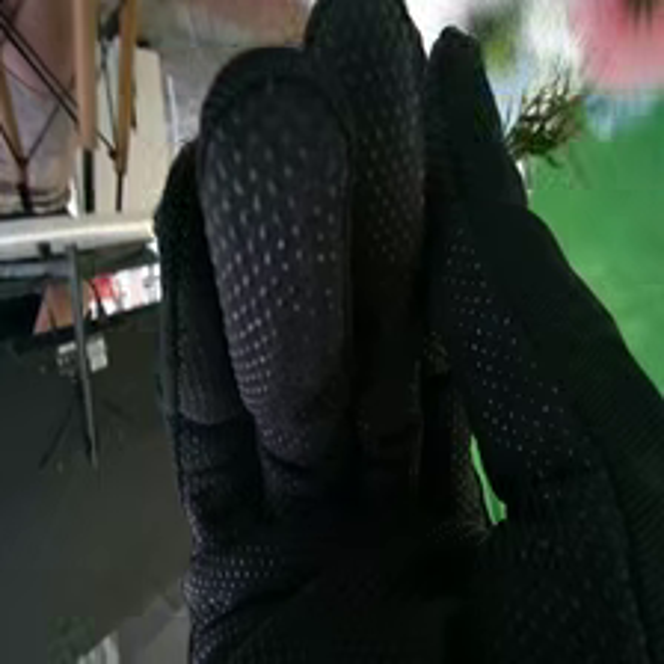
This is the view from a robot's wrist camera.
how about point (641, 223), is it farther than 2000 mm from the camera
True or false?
false
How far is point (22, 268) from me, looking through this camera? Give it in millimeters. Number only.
582
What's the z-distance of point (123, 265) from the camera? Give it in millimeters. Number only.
729
